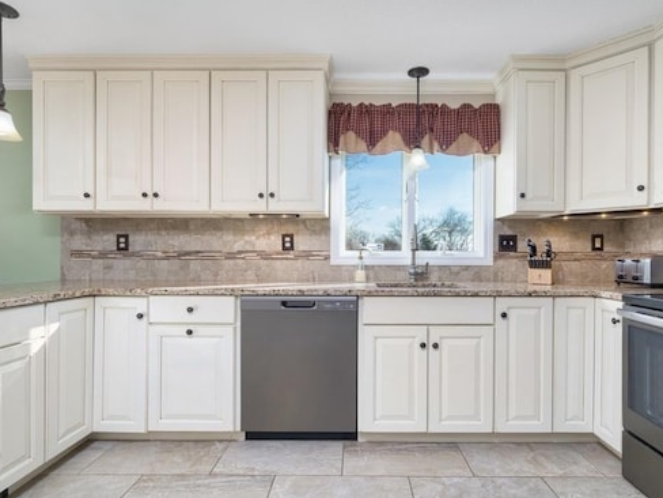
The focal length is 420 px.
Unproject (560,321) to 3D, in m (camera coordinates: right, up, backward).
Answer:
(1.25, -0.40, -2.24)

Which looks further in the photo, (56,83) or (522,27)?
(56,83)

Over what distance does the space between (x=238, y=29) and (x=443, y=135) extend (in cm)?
141

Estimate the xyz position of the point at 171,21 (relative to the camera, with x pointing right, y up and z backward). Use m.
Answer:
(-0.81, 1.16, -2.19)

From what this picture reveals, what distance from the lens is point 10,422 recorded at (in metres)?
1.80

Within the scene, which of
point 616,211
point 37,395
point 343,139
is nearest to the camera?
point 37,395

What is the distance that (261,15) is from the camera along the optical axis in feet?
6.95

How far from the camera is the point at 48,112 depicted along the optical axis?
2618 mm

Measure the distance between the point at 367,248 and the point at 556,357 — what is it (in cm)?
132

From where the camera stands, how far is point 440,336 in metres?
2.28

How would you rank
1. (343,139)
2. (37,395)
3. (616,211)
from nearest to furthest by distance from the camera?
1. (37,395)
2. (616,211)
3. (343,139)

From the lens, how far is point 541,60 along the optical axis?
2.45 m

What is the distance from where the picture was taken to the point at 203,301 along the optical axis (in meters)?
2.34

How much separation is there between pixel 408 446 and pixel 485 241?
1414 mm

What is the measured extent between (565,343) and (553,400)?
320 millimetres

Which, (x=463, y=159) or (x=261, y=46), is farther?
(x=463, y=159)

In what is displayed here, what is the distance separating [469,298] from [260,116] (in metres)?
1.62

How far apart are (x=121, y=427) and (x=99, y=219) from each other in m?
1.40

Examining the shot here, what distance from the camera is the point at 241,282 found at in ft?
9.37

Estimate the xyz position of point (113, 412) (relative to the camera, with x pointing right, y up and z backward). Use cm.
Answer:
(-118, -89, -235)

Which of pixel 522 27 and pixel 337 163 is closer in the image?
pixel 522 27

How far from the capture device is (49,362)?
2020 millimetres

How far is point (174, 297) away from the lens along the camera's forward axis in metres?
2.34
